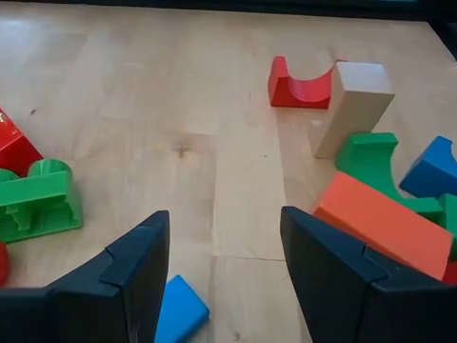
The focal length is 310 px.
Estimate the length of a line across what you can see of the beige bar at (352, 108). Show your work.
True size ≈ 6.4 cm
Edge pixels: (333, 157), (371, 64)
Size in pixels = √((371 − 333)² + (157 − 64)²) = 100 px
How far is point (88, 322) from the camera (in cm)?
4.6
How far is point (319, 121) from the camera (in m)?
0.247
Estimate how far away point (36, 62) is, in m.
0.295
